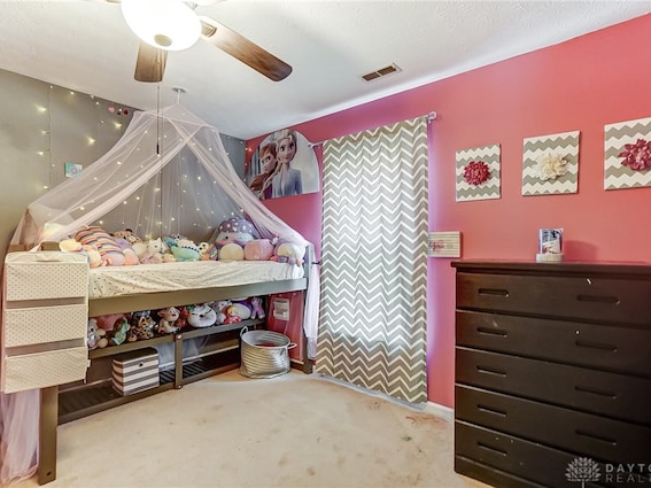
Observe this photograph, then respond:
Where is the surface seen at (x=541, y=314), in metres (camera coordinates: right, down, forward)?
(1.06, 0.34, 1.63)

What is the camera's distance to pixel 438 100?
2.52 meters

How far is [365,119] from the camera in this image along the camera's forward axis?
2.93 m

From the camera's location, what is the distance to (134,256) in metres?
2.58

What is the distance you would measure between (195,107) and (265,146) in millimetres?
886

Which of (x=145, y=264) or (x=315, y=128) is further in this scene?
(x=315, y=128)

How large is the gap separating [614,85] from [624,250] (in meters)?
0.93

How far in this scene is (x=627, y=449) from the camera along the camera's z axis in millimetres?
1417

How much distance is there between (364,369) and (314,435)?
792 mm

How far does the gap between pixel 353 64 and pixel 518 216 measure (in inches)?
59.6

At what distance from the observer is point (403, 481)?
1.73 meters

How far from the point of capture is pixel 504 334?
5.63ft

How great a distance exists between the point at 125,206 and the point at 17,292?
152 centimetres

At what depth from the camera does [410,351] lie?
2549mm

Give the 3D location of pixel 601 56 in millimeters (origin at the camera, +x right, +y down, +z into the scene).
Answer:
(1583, -1074, 1905)

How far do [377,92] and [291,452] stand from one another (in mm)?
2687

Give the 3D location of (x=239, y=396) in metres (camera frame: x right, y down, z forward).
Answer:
(-0.70, 1.24, 2.70)

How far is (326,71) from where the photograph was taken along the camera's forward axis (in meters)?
2.40

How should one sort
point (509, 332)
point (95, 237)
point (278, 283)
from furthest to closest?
1. point (278, 283)
2. point (95, 237)
3. point (509, 332)

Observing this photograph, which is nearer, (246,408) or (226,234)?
(246,408)

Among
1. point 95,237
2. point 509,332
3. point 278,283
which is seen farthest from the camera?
point 278,283

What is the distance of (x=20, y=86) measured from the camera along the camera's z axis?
8.10 ft

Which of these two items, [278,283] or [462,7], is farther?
[278,283]
